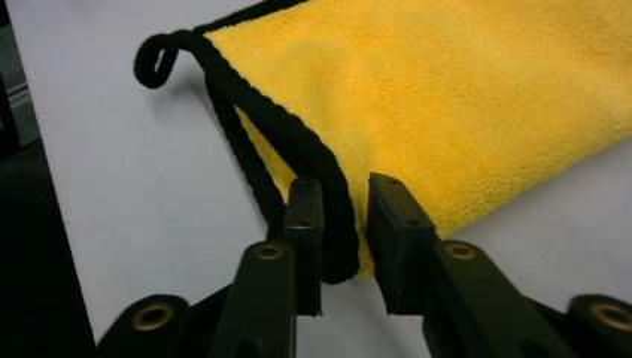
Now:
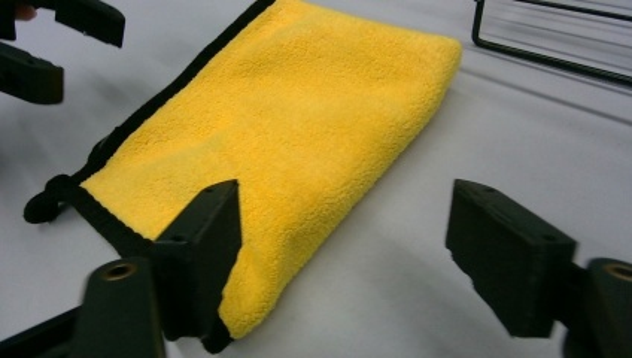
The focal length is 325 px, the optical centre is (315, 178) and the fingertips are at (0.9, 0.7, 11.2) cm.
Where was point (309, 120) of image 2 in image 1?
[494, 76]
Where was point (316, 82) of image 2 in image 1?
[512, 30]
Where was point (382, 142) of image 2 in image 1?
[583, 135]
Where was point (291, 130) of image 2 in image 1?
[470, 82]
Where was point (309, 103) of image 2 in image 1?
[497, 54]
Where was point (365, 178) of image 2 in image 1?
[547, 169]
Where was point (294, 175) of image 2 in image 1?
[463, 139]
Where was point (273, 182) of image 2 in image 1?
[437, 142]
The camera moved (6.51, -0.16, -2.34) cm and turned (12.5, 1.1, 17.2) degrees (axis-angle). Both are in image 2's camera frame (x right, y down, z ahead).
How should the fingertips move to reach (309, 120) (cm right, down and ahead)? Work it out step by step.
In image 1: (494, 76)
Lens distortion: small
Without the rotation = (494, 76) rotated by (-12.5, -1.1, -17.2) degrees = (451, 106)
Disparity in x = 451 − 309 = 142 px
Pixels from centre = 451 − 315 = 136 px
Depth = (focal length × move right − pixels from centre × move ahead) ÷ disparity = (325 × 6.51 − 136 × (-2.34)) ÷ 142 = (2115.75 − (-318.24)) ÷ 142 = 2433.99 ÷ 142 = 17.1 cm
Right of the camera = (x − centre x) × depth ÷ focal length = (309 − 315) × 17.1 ÷ 325 = -0.3 cm
Down from the camera = (y − centre y) × depth ÷ focal length = (120 − 178) × 17.1 ÷ 325 = -3.1 cm
Offset = (right, down, depth) − fingertips = (-0.3, -3.1, 17.1) − (0.9, 0.7, 11.2) = (-1.2, -3.8, 5.9) cm
If I closed now, would that point be between the fingertips? no
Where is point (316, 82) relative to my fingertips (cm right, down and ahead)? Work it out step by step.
In image 1: (512, 30)
Lens distortion: small
Without the rotation = (512, 30) rotated by (-12.5, -1.1, -17.2) degrees = (450, 65)
Disparity in x = 450 − 316 = 134 px
Pixels from centre = 450 − 315 = 135 px
Depth = (focal length × move right − pixels from centre × move ahead) ÷ disparity = (325 × 6.51 − 135 × (-2.34)) ÷ 134 = (2115.75 − (-315.9)) ÷ 134 = 2431.65 ÷ 134 = 18.1 cm
Right of the camera = (x − centre x) × depth ÷ focal length = (316 − 315) × 18.1 ÷ 325 = 0.1 cm
Down from the camera = (y − centre y) × depth ÷ focal length = (82 − 178) × 18.1 ÷ 325 = -5.3 cm
Offset = (right, down, depth) − fingertips = (0.1, -5.3, 18.1) − (0.9, 0.7, 11.2) = (-0.8, -6.0, 6.9) cm
If I closed now, would that point be between the fingertips? no
